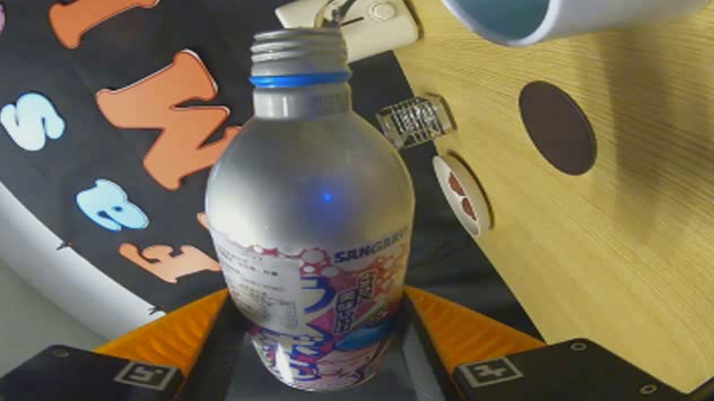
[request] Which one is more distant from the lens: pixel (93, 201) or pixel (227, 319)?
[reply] pixel (93, 201)
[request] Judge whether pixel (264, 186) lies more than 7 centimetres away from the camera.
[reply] yep
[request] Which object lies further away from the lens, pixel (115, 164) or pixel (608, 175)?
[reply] pixel (115, 164)
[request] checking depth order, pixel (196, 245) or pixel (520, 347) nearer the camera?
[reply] pixel (520, 347)
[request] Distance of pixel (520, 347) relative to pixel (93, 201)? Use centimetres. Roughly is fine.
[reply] 117
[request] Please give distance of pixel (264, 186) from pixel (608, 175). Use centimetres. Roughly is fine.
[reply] 25
